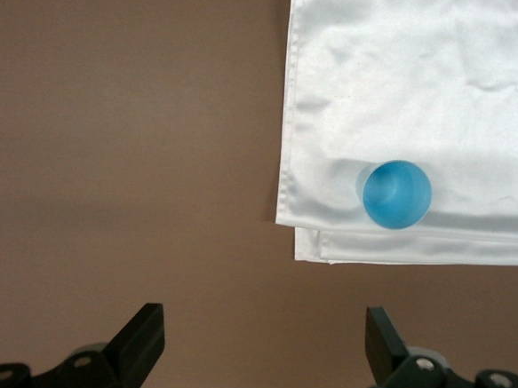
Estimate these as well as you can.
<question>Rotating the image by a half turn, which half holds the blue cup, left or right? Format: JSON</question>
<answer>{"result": "left"}</answer>
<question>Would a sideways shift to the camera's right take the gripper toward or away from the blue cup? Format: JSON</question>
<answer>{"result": "toward"}</answer>
